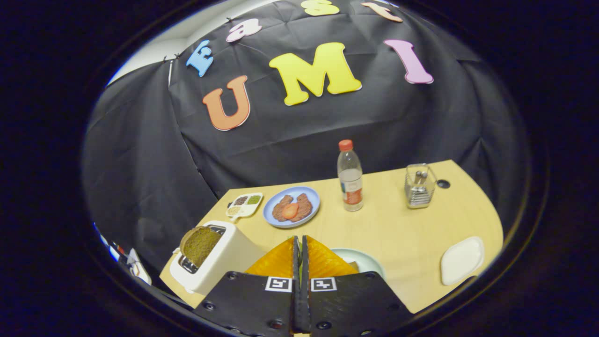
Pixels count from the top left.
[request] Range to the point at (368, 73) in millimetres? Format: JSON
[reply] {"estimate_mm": 479}
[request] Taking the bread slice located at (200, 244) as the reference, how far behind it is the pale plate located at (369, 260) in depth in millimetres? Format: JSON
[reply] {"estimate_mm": 35}
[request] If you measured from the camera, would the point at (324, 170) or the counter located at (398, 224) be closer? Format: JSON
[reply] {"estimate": "counter located at (398, 224)"}
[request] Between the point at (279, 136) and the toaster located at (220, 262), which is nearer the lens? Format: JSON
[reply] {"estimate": "toaster located at (220, 262)"}
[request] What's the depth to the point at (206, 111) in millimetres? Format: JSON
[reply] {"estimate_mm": 717}
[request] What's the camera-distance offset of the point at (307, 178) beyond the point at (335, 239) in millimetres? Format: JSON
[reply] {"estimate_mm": 462}
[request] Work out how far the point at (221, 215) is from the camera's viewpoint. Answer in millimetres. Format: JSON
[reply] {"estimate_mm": 601}
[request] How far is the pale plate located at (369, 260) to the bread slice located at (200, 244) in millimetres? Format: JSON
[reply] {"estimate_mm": 353}
